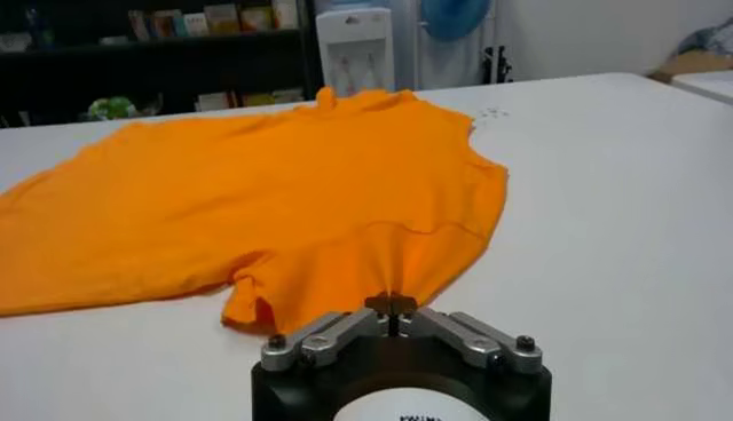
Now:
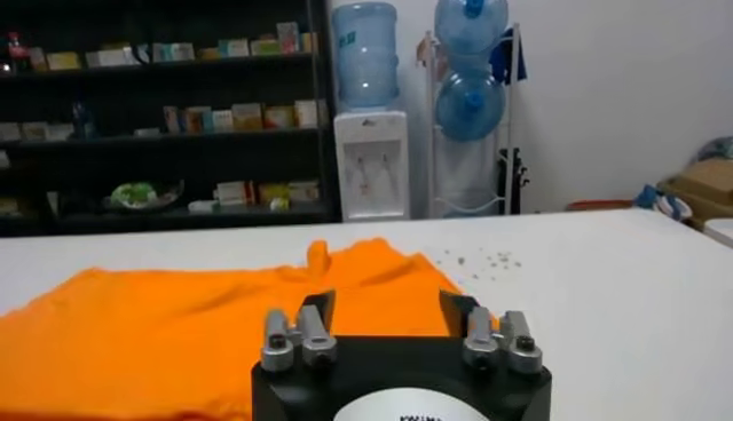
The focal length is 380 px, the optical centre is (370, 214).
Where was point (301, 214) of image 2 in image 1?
hidden
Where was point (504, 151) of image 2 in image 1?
[489, 50]
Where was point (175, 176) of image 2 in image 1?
[151, 89]
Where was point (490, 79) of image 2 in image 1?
out of view
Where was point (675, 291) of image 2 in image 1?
[641, 122]
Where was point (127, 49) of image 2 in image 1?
out of view
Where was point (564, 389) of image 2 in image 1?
[546, 181]
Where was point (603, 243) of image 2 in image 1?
[582, 97]
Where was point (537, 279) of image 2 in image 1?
[524, 123]
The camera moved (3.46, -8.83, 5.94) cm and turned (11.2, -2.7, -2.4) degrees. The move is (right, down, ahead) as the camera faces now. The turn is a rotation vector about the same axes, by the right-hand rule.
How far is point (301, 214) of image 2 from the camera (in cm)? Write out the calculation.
Match in image 1: hidden, so can't triangulate
Estimated depth ≈ 173.0 cm
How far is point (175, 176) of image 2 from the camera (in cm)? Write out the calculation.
Match in image 1: (151, 89)
Lens distortion: small
With the camera's turn undone = (151, 89) rotated by (-11.2, 2.7, 2.4) degrees = (187, 161)
Shift in y = 161 − 176 = -15 px
Pixels from centre = 161 − 214 = -53 px
Depth = (focal length × move down − pixels from centre × move ahead) / shift = (380 × (-8.83) − (-53) × 5.94) / (-15) = (-3355.4 − (-314.82)) / (-15) = -3040.58 / (-15) = 202.7 cm
